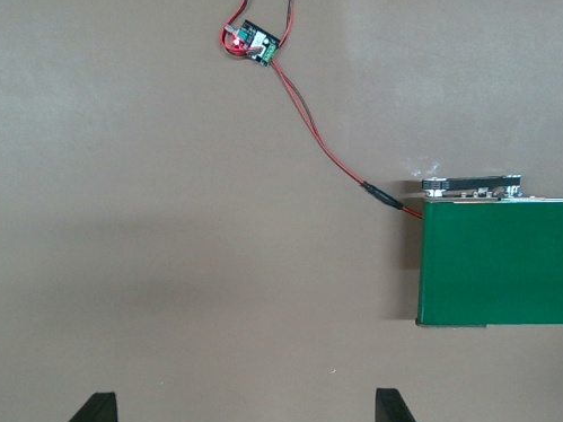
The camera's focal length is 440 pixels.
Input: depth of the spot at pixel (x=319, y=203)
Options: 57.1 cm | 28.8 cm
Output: 57.1 cm
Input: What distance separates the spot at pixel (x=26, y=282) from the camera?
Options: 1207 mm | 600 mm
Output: 600 mm
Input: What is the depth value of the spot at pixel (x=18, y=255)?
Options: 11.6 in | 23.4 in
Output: 23.4 in
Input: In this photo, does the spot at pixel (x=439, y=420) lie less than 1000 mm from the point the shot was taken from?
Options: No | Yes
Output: Yes
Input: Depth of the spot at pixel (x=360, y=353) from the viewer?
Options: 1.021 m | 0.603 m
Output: 0.603 m
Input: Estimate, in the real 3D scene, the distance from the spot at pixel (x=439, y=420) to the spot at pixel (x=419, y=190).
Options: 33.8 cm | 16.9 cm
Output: 33.8 cm
